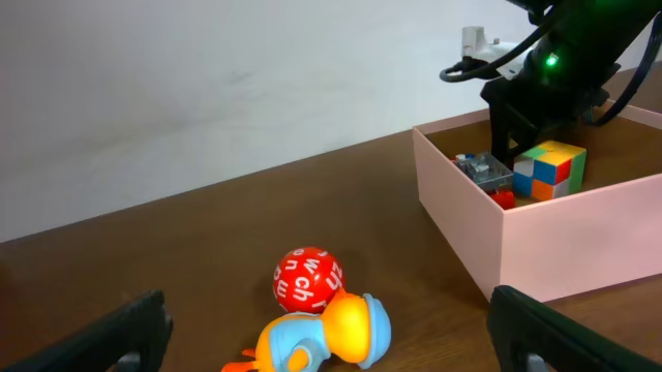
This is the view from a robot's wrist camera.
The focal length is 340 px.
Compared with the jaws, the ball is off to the left.
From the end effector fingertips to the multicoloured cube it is 32.8cm.
